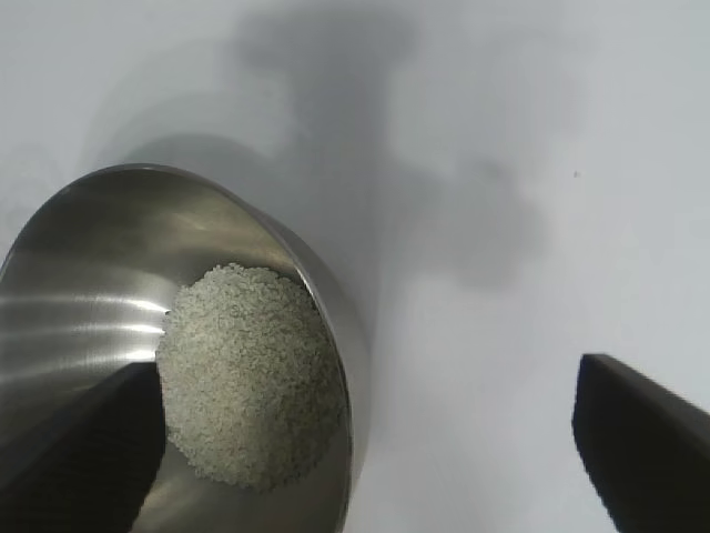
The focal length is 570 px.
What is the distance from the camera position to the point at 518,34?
28.8 centimetres

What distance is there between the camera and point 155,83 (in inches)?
14.53

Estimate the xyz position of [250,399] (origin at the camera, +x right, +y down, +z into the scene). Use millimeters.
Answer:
(-61, 82, 323)

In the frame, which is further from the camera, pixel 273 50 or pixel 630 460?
pixel 273 50

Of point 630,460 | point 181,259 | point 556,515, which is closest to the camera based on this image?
point 630,460

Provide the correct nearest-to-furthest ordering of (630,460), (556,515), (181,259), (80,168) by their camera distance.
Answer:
(630,460) → (556,515) → (181,259) → (80,168)

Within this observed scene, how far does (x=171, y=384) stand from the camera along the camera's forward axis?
1.117 feet

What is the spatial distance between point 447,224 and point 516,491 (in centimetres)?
13.4

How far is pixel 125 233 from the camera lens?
29.5cm

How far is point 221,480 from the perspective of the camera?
0.32 m

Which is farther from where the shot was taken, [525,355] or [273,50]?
[273,50]

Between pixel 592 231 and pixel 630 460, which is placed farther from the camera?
pixel 592 231

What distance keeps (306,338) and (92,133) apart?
210 millimetres

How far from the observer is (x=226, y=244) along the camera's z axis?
1.080 ft

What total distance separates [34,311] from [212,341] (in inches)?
3.65

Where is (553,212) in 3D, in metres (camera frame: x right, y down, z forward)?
(0.094, -0.020, 0.277)

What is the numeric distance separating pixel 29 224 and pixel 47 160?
0.547 ft

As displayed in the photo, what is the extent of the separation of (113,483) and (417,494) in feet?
0.73

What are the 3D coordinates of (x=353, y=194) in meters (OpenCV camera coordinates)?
(-0.003, -0.033, 0.315)

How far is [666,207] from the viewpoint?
0.26 meters

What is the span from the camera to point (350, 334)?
26.5 cm

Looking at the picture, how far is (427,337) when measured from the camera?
296mm

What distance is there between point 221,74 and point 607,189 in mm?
231
